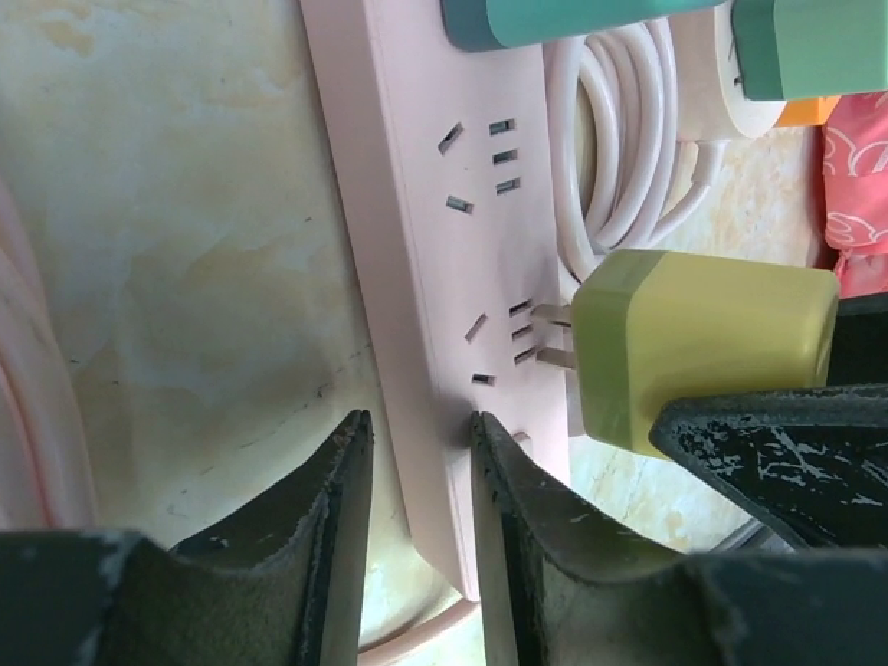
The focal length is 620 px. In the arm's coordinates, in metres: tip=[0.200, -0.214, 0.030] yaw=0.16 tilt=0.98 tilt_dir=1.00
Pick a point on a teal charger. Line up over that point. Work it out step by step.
Teal charger: at (505, 28)
Going straight down, the gripper lands at: (420, 426)
Gap right in the picture ≈ -0.006 m (measured parallel to the ground, though from here the point appears right of the landing spot)
Gap up in the picture ≈ 0.082 m
Picture right, in the arm's axes = (cos(yaw), sin(yaw)) = (cos(0.16), sin(0.16)) = (0.987, 0.159)
Picture up, in the arm's axes = (-sin(yaw), cos(yaw)) = (-0.159, 0.987)
Move = gap right × picture right + gap up × picture up = -0.006 × (0.987, 0.159) + 0.082 × (-0.159, 0.987) = (-0.019, 0.080) m
Target = tip + move = (0.200, -0.214) + (-0.019, 0.080) = (0.181, -0.134) m
Length of the move = √((-0.019)² + 0.080²) = 0.082 m
Lined up to begin with (within 0.02 m)? 0.082 ≥ 0.02, so no
